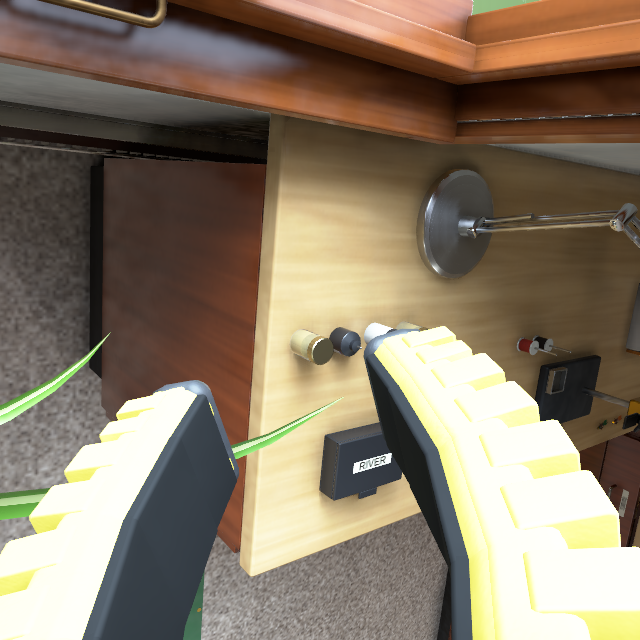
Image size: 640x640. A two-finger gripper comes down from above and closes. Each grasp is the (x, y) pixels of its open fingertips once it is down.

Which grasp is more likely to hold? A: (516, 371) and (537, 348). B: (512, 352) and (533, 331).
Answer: B

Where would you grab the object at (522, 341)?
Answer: [[520, 356], [527, 333]]

